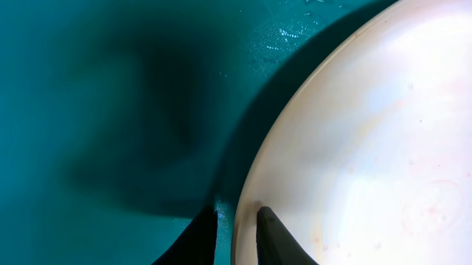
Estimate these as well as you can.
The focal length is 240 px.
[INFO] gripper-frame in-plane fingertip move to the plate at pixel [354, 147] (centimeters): 4.9 right / 2.4 up
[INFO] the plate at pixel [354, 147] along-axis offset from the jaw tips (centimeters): 1.4
